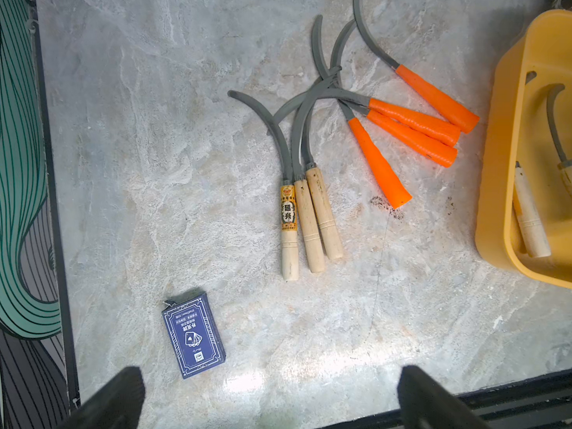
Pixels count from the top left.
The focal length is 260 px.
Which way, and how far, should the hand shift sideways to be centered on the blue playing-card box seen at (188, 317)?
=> 11.2 centimetres left.
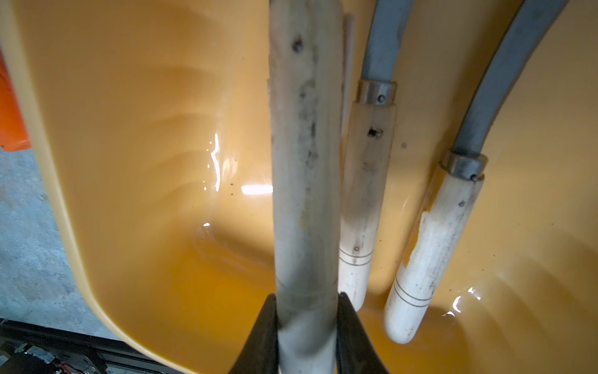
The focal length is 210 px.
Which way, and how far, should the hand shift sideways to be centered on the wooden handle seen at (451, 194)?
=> 7.2 centimetres right.
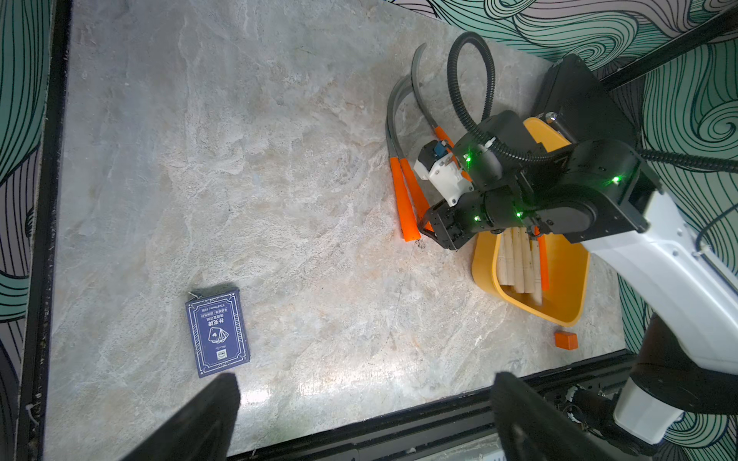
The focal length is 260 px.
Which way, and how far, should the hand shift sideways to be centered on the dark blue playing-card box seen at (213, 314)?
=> 19.3 centimetres left.
